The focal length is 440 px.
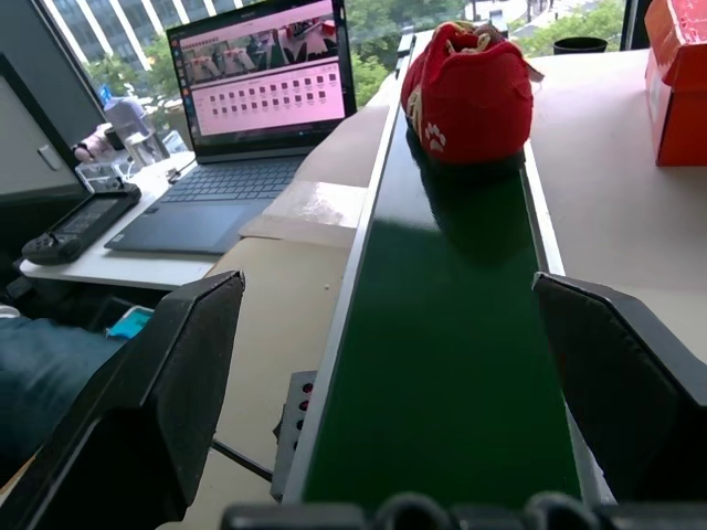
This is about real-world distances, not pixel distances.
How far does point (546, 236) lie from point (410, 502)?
0.158 m

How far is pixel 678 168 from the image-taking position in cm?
32.2

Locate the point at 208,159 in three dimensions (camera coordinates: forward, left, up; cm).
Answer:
(84.7, 28.4, 20.9)

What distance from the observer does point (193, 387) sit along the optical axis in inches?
2.83

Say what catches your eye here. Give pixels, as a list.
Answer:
- shoe (471,95)

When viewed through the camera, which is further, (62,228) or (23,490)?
(62,228)

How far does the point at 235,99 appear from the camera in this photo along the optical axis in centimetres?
76.2

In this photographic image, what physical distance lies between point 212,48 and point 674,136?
69.8 cm

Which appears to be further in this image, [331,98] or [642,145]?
[331,98]

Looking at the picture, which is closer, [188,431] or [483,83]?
[188,431]

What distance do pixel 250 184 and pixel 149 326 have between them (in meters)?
0.669

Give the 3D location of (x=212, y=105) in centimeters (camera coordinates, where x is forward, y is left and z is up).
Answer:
(78.6, 25.6, 29.3)

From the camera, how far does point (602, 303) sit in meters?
0.077

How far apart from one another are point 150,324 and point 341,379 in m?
0.097

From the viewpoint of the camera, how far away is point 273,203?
1.383 ft

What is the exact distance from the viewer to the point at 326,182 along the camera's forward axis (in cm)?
42.6

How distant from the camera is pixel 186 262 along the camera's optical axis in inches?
23.20

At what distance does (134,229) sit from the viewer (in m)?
0.707
